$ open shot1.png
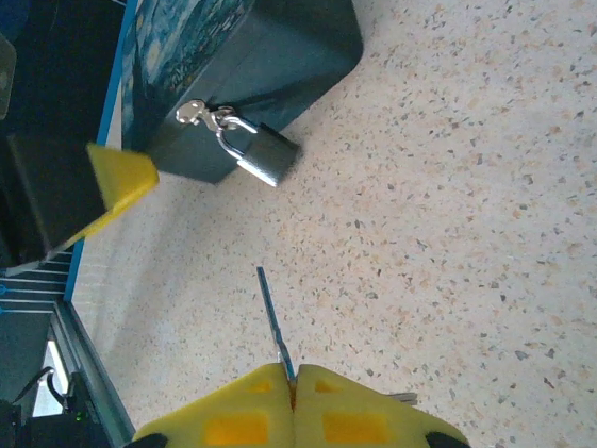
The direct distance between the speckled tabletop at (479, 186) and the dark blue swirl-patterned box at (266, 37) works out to 0.12 meters.
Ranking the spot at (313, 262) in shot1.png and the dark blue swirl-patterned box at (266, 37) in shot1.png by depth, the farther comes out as the spot at (313, 262) in shot1.png.
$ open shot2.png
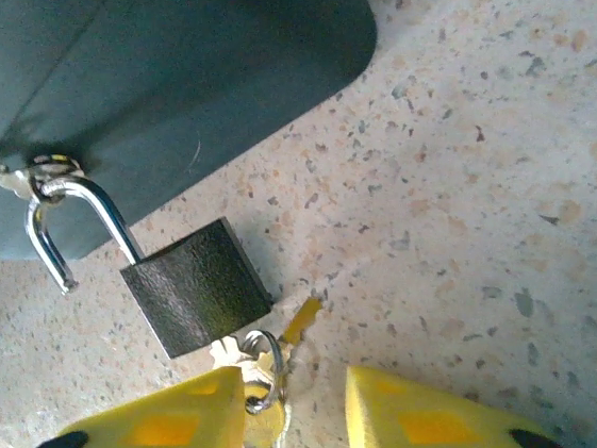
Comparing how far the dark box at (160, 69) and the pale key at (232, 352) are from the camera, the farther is the pale key.
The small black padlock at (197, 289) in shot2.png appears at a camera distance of 0.10 meters.
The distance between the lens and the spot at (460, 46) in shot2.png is 0.09 meters.
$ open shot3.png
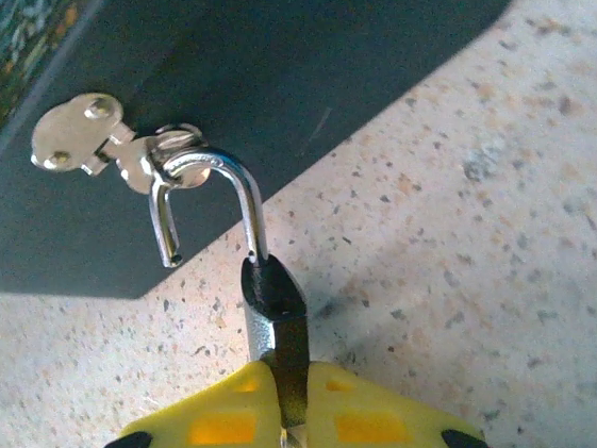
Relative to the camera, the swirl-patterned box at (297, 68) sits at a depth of 0.09 meters.
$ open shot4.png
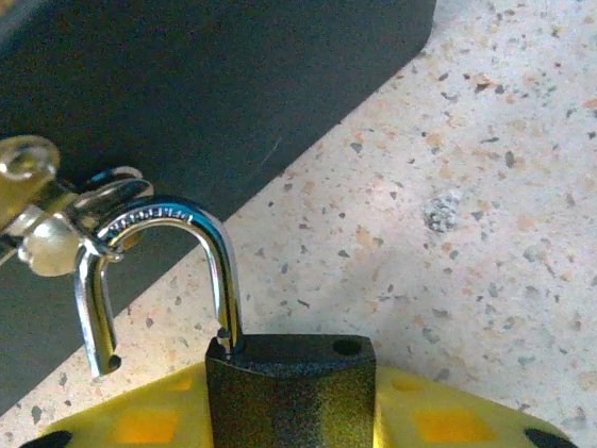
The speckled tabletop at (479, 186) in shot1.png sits 0.17 meters from the camera.
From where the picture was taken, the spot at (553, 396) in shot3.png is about 0.08 meters away.
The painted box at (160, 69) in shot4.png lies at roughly 0.06 meters from the camera.
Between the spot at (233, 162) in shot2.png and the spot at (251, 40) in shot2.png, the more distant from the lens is the spot at (233, 162) in shot2.png.
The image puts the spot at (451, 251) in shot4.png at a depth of 0.10 meters.
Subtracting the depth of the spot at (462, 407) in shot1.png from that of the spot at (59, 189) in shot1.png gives 0.04 meters.
